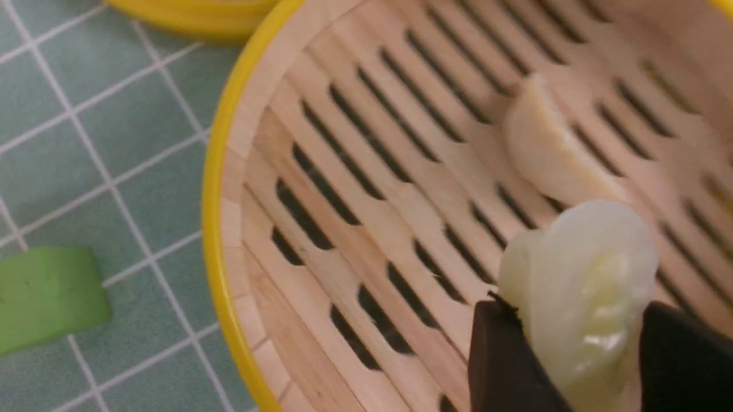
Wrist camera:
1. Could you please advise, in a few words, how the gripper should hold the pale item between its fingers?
Gently, without squeezing it.
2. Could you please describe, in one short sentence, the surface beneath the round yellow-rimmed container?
It is a dull green surface with a grid of pale lines.
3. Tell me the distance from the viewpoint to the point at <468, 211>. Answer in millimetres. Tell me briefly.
About 211 mm.
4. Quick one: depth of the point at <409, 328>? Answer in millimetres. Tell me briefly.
It's 204 mm away.
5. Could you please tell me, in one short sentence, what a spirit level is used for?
A spirit level is used to check whether a surface is exactly horizontal or vertical.
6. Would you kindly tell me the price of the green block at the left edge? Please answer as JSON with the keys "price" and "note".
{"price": null, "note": "The price can't be told from the photo."}
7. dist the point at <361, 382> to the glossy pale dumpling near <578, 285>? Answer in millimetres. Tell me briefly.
Approximately 116 mm.
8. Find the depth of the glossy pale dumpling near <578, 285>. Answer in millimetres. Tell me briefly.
That's 105 mm.
